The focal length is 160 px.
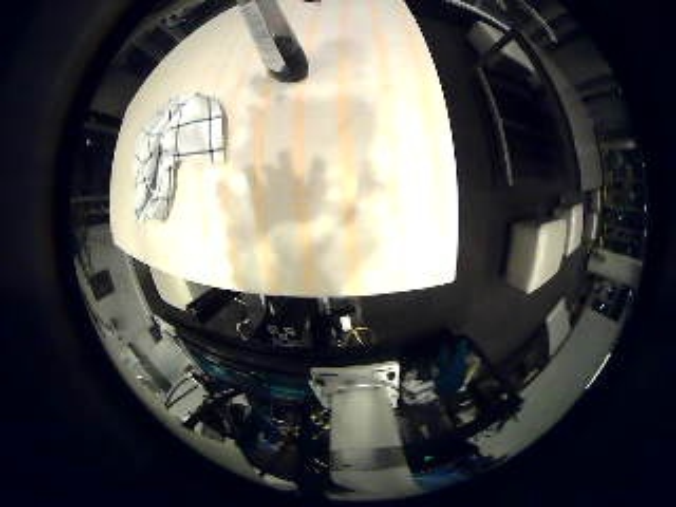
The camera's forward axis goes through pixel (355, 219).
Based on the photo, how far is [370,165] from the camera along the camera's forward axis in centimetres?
21.5

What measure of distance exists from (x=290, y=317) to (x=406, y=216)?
28.3 cm

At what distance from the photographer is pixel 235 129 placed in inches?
7.90

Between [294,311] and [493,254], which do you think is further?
[493,254]

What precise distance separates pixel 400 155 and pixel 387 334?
3.695ft

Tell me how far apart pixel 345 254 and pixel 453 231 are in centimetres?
16.7

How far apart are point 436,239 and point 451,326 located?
118.8 centimetres

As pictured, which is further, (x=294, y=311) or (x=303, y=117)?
(x=294, y=311)

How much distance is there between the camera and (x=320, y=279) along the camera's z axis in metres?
0.216

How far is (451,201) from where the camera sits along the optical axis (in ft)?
0.734

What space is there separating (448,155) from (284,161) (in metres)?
0.246

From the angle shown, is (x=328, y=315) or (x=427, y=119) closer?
(x=427, y=119)

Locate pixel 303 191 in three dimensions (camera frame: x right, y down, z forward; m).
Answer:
(-0.079, -0.026, 0.211)

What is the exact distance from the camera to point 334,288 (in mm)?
217

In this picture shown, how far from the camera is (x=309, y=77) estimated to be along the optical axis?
8.05 inches

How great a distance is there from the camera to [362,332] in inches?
20.20

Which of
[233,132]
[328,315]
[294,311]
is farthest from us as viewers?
[328,315]

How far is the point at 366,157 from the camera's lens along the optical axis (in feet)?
0.703

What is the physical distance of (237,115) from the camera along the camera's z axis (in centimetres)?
20.0

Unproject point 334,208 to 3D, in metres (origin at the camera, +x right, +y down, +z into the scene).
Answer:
(-0.035, -0.003, 0.214)

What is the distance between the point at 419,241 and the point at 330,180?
153 mm

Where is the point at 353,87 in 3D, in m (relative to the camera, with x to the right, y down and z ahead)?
(-0.011, -0.189, 0.209)

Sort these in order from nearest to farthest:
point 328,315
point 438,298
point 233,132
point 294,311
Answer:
point 233,132 → point 294,311 → point 328,315 → point 438,298
